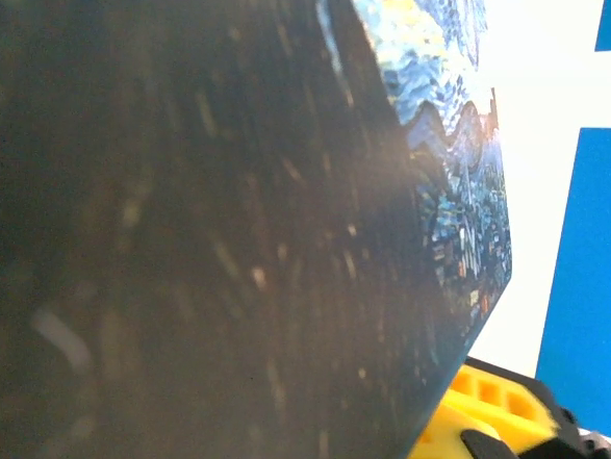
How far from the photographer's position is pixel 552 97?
23.95 inches

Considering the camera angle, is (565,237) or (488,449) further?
(565,237)

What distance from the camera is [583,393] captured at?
1.822 feet

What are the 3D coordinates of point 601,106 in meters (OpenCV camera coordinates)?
(0.422, -0.175, 0.578)

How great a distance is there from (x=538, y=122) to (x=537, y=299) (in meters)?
0.265

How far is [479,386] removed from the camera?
0.506 ft

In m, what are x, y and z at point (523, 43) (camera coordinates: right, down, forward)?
(0.339, -0.290, 0.634)

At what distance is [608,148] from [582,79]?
109 millimetres

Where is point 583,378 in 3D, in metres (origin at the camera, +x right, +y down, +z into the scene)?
(0.386, 0.207, 0.557)

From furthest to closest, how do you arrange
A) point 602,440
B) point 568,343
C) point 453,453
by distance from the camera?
point 568,343 > point 602,440 > point 453,453

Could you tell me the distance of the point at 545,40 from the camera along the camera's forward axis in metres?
0.620

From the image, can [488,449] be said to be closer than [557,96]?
Yes

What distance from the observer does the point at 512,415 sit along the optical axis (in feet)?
0.466

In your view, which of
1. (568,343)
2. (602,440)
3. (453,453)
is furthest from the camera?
(568,343)

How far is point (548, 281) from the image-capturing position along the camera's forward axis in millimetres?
589

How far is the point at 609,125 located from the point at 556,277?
22.6 centimetres

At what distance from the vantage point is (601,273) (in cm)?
55.9

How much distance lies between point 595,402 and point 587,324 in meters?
0.105

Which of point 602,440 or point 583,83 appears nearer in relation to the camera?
point 602,440

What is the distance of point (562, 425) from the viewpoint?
146mm

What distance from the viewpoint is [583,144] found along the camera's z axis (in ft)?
1.916

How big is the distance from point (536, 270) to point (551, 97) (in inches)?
10.23

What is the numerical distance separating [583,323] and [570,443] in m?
0.522
